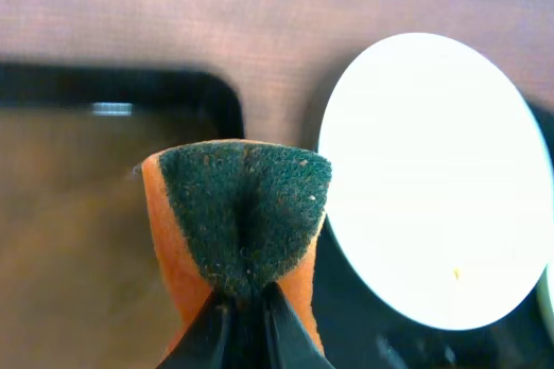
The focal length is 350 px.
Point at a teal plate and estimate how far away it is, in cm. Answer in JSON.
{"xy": [434, 179], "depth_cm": 23.9}
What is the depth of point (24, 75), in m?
0.182
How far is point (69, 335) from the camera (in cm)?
17.1
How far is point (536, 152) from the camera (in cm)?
24.5
